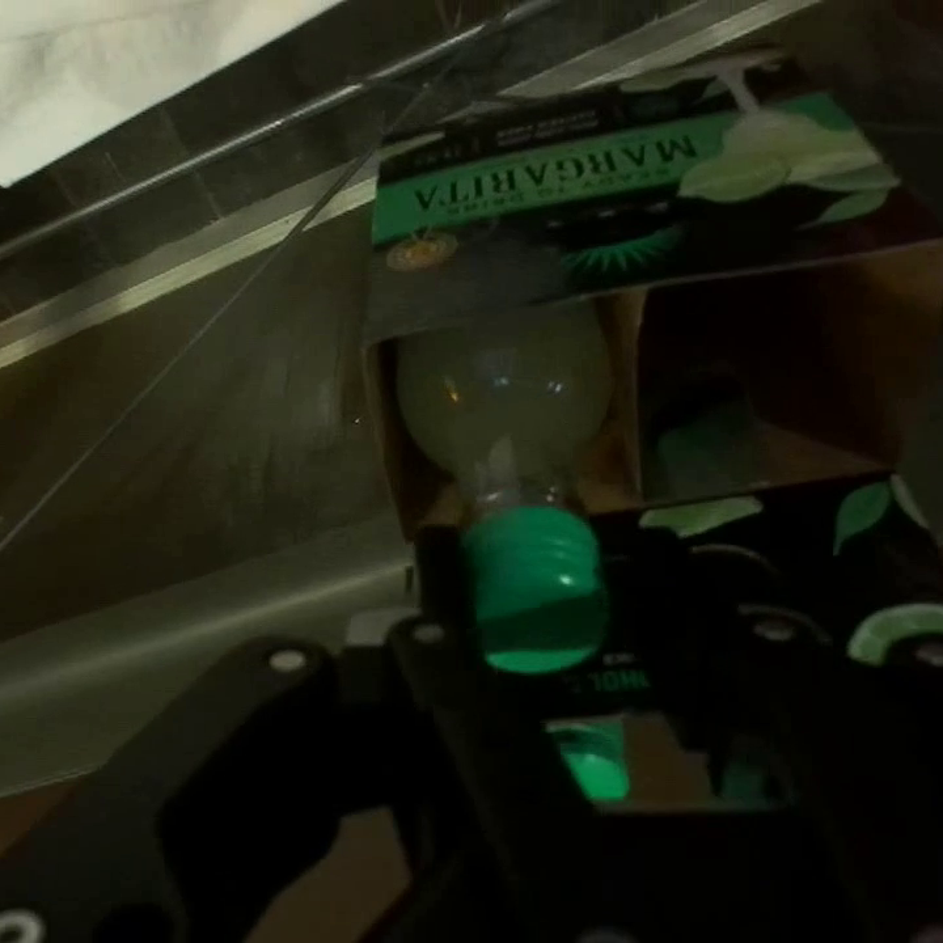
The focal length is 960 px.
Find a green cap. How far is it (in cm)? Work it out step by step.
Location: (532, 545)
Edges: (524, 507), (552, 671)
Size in the image = sqrt((552 - 524)**2 + (671 - 507)**2) = 166 px
Real size ~ 2.7 cm
Distance = focal length * real size / size in the image = 960 * 2.7 / 166 = 15.6 cm
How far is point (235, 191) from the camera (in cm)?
103.3
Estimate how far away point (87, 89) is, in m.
0.258
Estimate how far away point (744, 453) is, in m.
0.220
